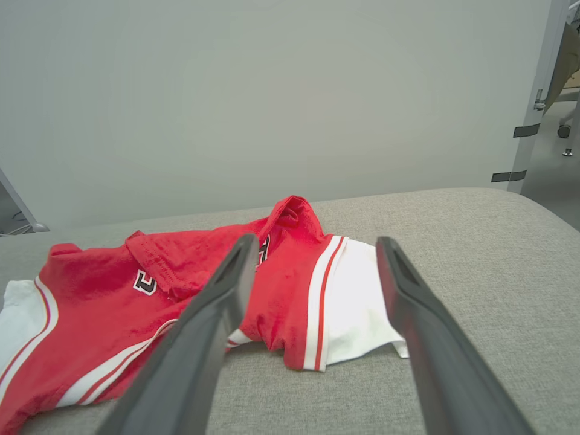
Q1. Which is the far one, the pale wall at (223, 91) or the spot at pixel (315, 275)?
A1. the pale wall at (223, 91)

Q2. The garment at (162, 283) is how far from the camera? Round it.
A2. ~30 cm

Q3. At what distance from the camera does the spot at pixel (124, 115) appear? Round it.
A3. ~61 cm

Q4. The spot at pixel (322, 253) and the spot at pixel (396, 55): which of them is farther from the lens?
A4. the spot at pixel (396, 55)

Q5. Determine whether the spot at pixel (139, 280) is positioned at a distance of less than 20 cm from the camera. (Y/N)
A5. N

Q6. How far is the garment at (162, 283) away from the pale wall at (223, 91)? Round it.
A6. ~40 cm

